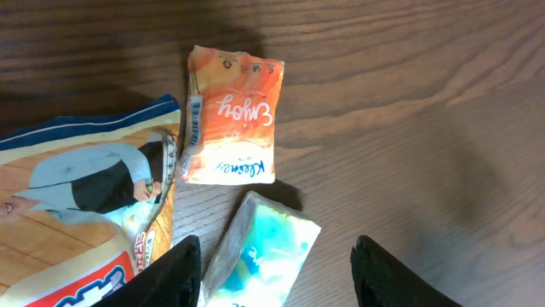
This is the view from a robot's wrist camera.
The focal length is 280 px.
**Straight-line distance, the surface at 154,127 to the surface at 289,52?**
9.9 centimeters

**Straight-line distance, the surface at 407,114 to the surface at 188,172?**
18.7 centimeters

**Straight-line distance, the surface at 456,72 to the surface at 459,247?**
18.3 centimeters

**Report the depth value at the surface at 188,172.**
14.2 centimeters

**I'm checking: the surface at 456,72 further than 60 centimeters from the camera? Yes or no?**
no

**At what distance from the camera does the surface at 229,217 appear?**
18.7 centimeters

